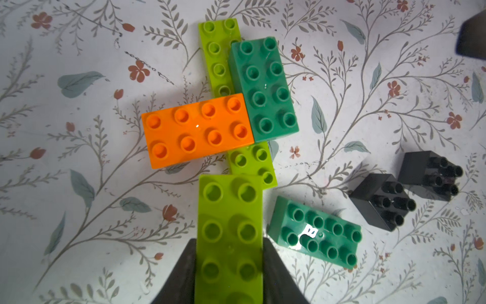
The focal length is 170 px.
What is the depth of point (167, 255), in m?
0.13
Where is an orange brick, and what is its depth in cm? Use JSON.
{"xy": [197, 129], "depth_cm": 11.0}
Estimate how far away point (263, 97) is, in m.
0.12
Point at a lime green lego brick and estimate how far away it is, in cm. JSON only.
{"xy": [228, 210], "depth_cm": 7.8}
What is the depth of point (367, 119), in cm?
16.2
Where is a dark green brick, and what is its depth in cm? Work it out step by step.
Pixel: (263, 90)
Edges: (249, 40), (274, 138)
Span in pixels = √((274 - 249)² + (138 - 40)²) = 101 px
Real span ≈ 6.8 cm
Distance from the camera = focal length × real span / span in pixels = 170 × 6.8 / 101 = 11.4 cm
